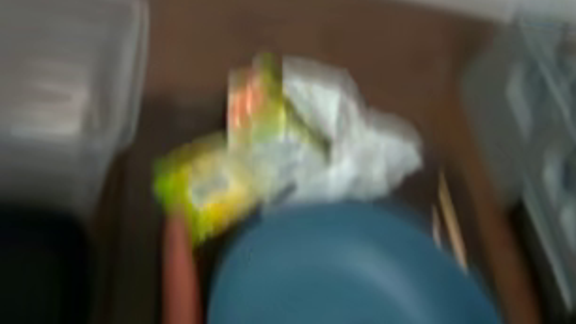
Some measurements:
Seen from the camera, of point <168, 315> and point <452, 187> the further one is point <452, 187>.
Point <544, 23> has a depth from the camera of 596mm.
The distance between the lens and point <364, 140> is 441mm.
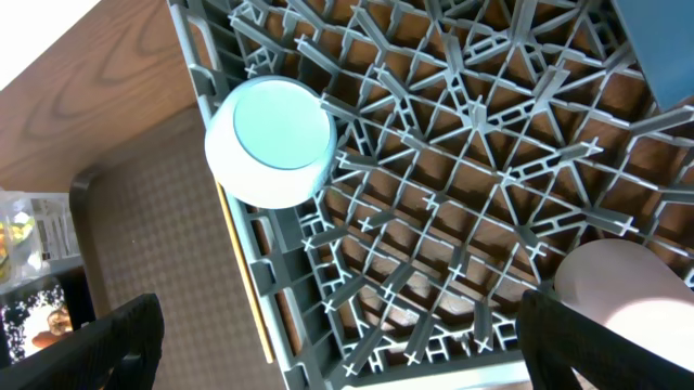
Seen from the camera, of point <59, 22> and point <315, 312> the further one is point <59, 22>.
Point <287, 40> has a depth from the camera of 387mm.
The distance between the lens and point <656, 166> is 277mm.
